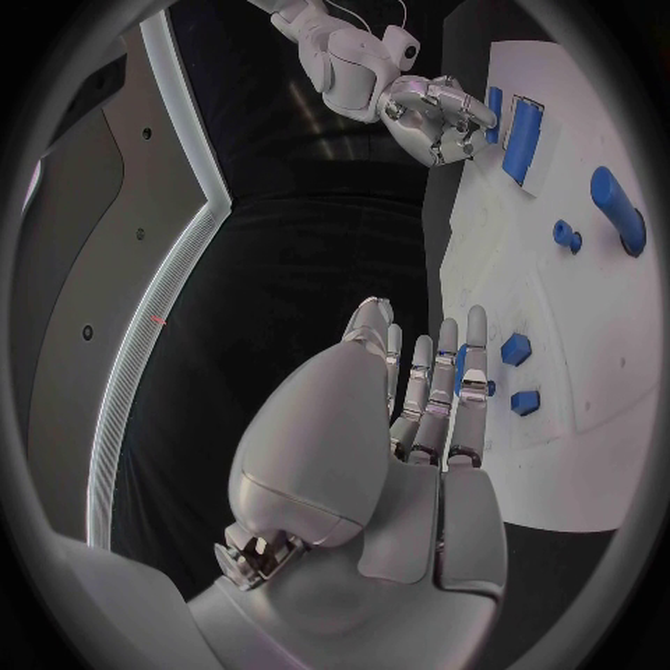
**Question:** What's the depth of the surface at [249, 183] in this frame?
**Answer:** 129.8 cm.

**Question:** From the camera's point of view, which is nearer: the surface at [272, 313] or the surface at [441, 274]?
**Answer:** The surface at [441, 274].

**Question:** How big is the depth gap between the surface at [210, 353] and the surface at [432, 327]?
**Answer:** 44.4 cm.

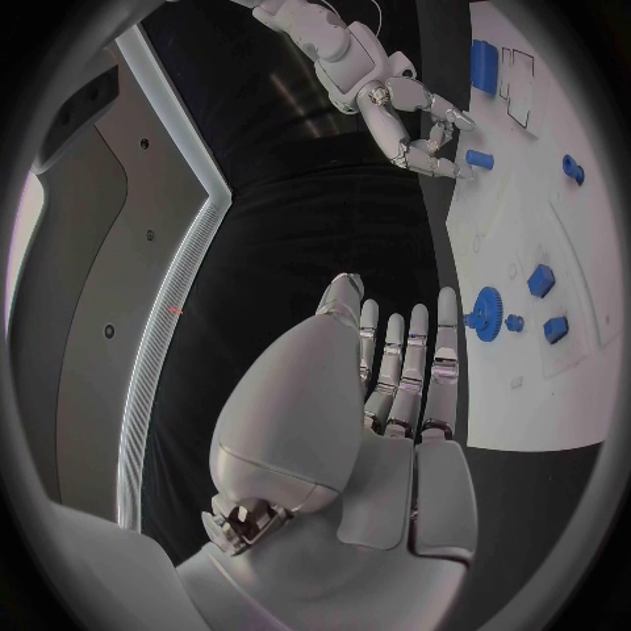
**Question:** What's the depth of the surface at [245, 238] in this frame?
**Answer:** 117.4 cm.

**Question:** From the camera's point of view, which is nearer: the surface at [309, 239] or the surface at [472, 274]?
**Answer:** The surface at [472, 274].

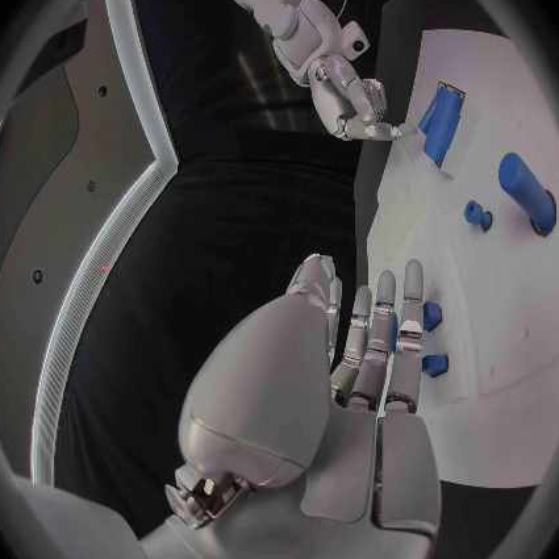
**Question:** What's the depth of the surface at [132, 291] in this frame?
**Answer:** 89.5 cm.

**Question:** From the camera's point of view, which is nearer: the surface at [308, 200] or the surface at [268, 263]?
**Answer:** The surface at [268, 263].

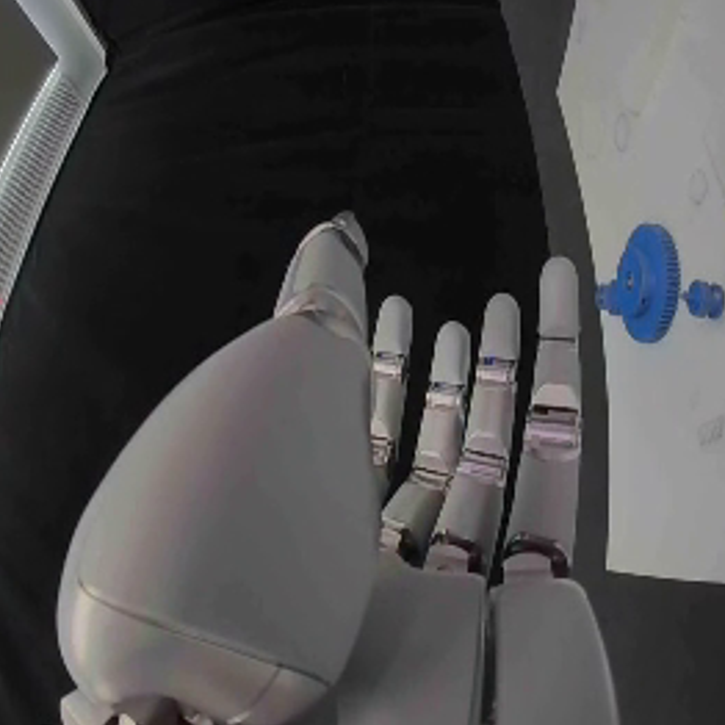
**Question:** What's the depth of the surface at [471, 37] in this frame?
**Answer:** 83.9 cm.

